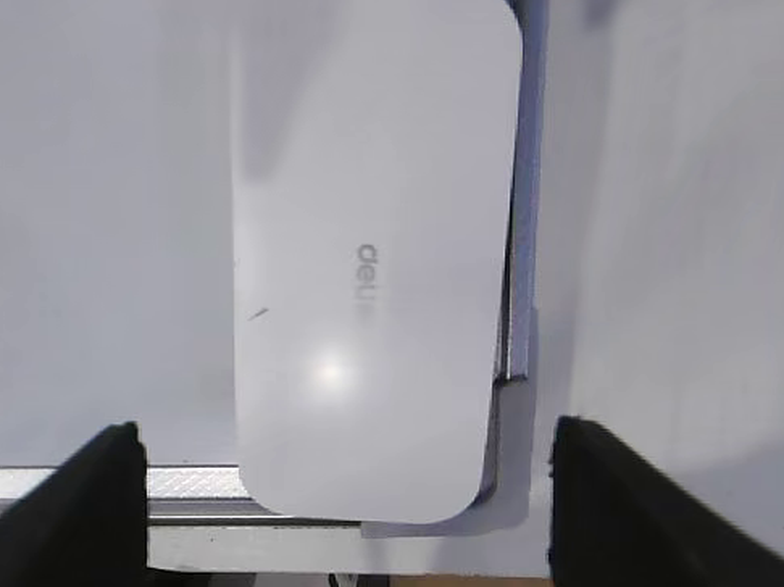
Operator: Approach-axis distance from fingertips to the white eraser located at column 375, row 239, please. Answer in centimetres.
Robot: 6.6
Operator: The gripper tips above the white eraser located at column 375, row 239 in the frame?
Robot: no
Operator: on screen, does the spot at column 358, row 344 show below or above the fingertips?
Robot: above
